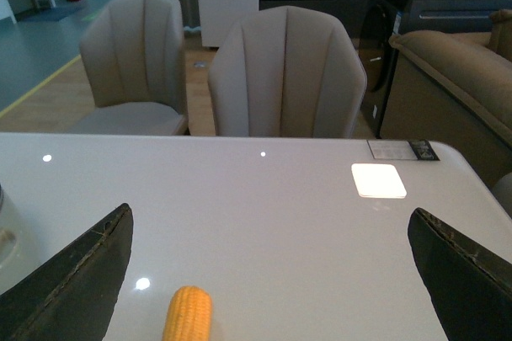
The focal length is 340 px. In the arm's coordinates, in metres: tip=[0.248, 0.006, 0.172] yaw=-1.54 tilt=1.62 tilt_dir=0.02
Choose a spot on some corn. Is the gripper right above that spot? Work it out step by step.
Corn: at (189, 314)
Where the gripper would land: below the image
Offset right in the image ≈ -0.077 m
Offset up in the image ≈ 0.164 m
Image right, in the arm's axes = (cos(yaw), sin(yaw)) = (cos(-1.54), sin(-1.54)) = (0.031, -1.000)
Image up, in the arm's axes = (-sin(yaw), cos(yaw)) = (1.000, 0.031)
Move = offset right · image right + offset up · image up = -0.077 · (0.031, -1.000) + 0.164 · (1.000, 0.031) = (0.162, 0.082) m
New position = tip + move = (0.248, 0.006) + (0.162, 0.082) = (0.410, 0.088) m
Distance to move = √(0.162² + 0.082²) = 0.182 m
Lined up (within 0.02 m)? 0.182 ≥ 0.02, so no
